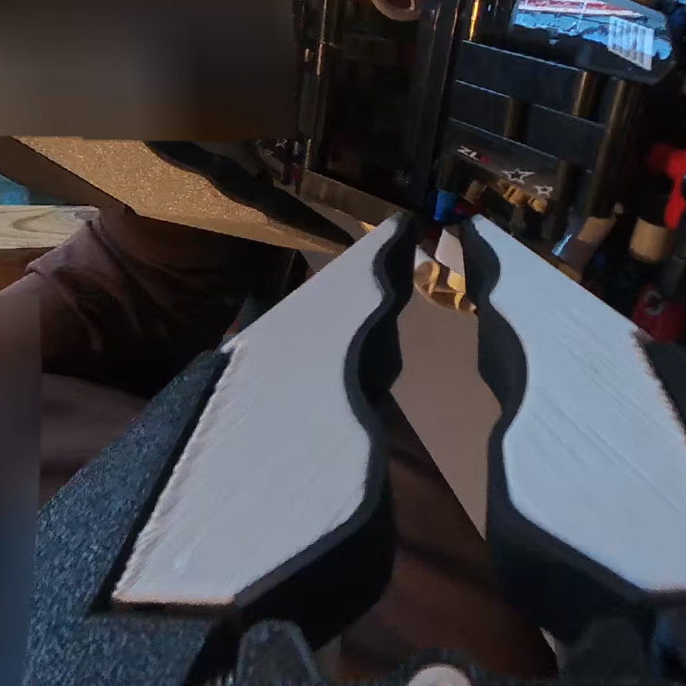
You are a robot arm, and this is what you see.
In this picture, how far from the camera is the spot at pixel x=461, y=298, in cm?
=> 16.0 centimetres
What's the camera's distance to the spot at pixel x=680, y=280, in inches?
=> 4.2 inches
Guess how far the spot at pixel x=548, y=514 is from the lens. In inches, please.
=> 2.8 inches
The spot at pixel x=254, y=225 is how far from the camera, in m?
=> 0.183 metres
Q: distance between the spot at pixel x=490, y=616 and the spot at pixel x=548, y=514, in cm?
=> 27.1 centimetres
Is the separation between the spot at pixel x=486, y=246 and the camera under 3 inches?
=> no
